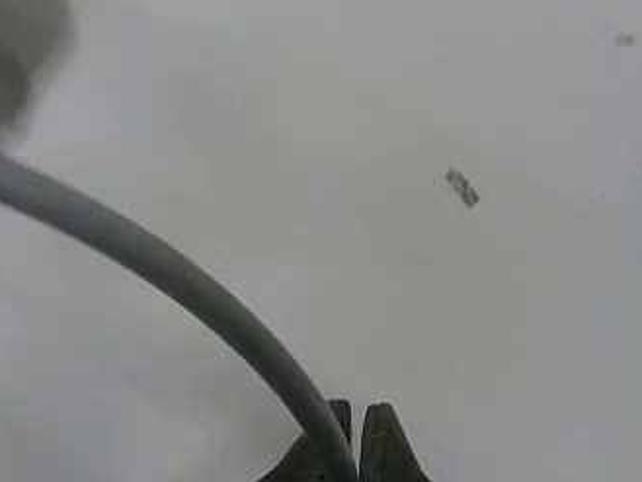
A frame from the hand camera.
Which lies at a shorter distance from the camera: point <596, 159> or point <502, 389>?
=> point <502, 389>
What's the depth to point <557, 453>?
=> about 0.370 metres
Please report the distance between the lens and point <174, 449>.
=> about 0.416 metres
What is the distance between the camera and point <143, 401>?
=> about 0.438 metres
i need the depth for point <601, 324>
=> about 0.406 metres
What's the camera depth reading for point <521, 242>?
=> about 0.448 metres
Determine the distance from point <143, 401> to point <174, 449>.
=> about 0.038 metres
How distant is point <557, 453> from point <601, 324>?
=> about 0.079 metres
